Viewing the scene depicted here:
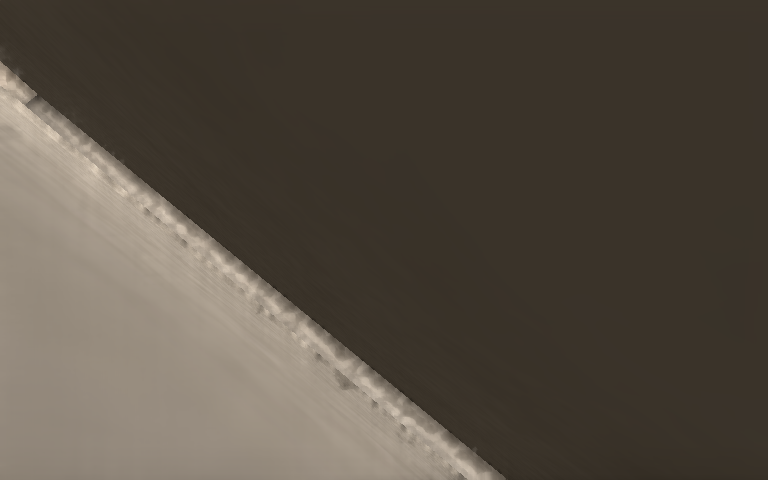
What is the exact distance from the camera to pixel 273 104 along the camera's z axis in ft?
0.759

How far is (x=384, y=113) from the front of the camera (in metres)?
0.164

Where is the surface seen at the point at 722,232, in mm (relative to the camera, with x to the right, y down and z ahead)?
(81, -2, 105)

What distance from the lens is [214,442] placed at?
0.066 m

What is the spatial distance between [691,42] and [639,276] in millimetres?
83

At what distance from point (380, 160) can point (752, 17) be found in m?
0.143

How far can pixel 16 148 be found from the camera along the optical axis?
22.0 cm

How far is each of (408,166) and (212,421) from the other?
0.133 m

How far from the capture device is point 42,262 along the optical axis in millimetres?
82

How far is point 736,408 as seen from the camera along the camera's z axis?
0.164 meters

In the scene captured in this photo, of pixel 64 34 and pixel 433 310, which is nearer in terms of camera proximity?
pixel 433 310

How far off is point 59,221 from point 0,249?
0.230 ft

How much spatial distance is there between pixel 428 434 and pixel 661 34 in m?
1.976

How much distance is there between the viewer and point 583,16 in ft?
0.282

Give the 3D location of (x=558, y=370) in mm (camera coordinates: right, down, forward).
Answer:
(106, 79, 266)

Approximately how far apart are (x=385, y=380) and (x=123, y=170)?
1.848 metres

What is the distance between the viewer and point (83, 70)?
596 millimetres

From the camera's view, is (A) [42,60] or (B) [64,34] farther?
(A) [42,60]

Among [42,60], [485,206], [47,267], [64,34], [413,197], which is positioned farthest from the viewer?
[42,60]

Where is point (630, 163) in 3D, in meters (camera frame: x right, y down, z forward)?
(0.060, -0.019, 0.107)

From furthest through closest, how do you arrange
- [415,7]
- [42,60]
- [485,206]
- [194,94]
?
[42,60], [194,94], [485,206], [415,7]

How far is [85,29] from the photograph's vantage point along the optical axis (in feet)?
1.273

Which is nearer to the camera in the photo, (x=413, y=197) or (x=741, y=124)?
(x=741, y=124)
